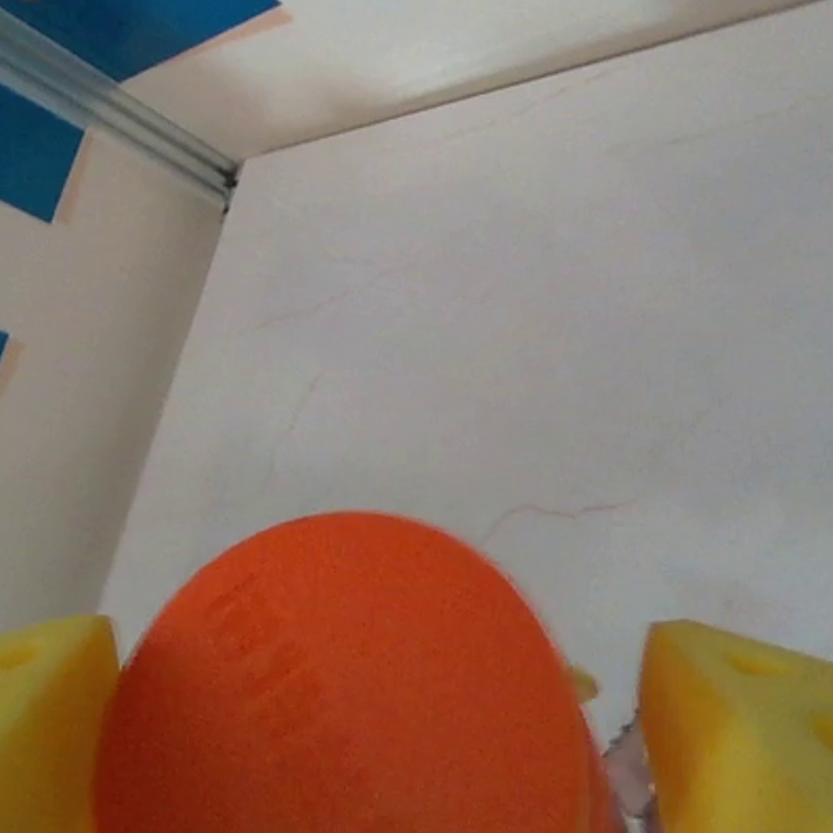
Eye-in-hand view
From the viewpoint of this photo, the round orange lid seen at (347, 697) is 8 cm away.
